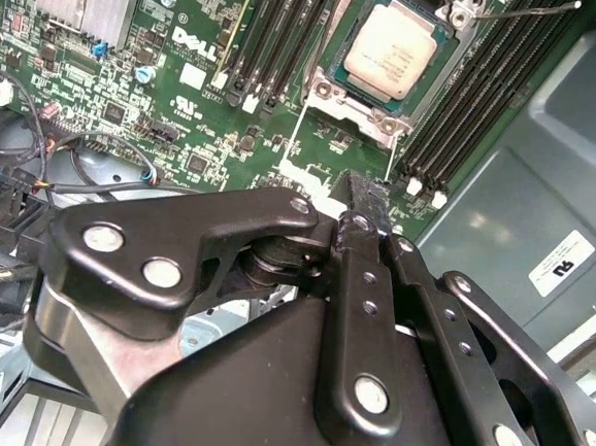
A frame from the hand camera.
<question>real length of the white label near (573, 250)? Roughly is fine. Reply in plain English.</question>
<answer>It's 30 mm long.</answer>
<question>Would you mind estimating how wide the white label near (573, 250) is? Roughly is fine. Reply in plain English.</question>
<answer>It's about 13 mm across.</answer>
<question>Between the green motherboard near (200, 68) and the white label near (573, 250), which is further from where the shot was taken? Reply in plain English.</question>
<answer>That's the green motherboard.</answer>
<question>how far the white label near (573, 250) from the green motherboard near (200, 68)
Roughly is fine. Reply in plain English.</question>
<answer>Estimated: 220 mm.</answer>
